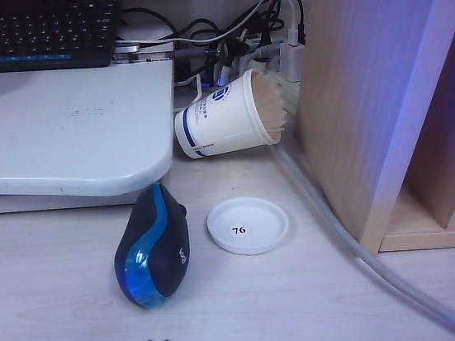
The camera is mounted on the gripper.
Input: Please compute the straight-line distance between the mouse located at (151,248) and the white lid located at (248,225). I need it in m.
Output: 0.109 metres
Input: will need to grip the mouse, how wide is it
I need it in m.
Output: 0.050 metres
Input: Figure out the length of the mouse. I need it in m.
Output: 0.081 metres
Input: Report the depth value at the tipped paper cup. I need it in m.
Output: 0.359 metres
